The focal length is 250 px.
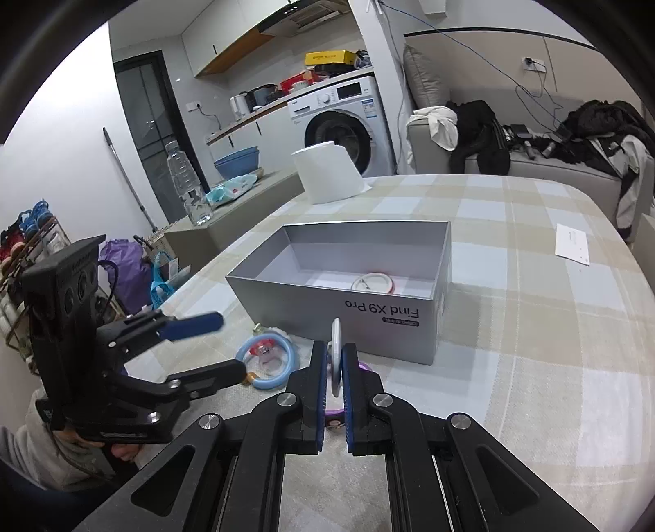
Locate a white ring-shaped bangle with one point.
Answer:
[336,348]

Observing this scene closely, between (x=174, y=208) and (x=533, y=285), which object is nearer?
(x=533, y=285)

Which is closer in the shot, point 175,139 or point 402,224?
point 402,224

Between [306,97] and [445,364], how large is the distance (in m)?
1.618

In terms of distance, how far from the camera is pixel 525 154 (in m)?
0.788

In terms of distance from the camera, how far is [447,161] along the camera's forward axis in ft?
3.115

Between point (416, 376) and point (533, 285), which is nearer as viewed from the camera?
point (416, 376)

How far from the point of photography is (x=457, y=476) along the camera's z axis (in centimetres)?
4.7

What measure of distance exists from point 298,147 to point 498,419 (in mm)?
1746

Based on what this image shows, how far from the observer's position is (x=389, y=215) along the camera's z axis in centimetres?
37.6

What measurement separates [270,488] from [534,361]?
0.182m

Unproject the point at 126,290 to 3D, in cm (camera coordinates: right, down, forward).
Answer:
(-105.1, 3.0, 94.8)

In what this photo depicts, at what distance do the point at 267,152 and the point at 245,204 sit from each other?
147.4 centimetres

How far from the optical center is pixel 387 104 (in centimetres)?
109.3

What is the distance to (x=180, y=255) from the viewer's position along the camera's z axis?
661 mm

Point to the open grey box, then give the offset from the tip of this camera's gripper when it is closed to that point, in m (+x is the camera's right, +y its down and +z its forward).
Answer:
(356,282), offset (0.021, -0.038, 0.126)

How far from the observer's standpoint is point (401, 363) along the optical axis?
0.174m

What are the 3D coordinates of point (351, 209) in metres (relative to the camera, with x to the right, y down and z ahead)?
(0.030, -0.133, 0.436)

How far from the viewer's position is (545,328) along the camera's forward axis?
0.148 meters
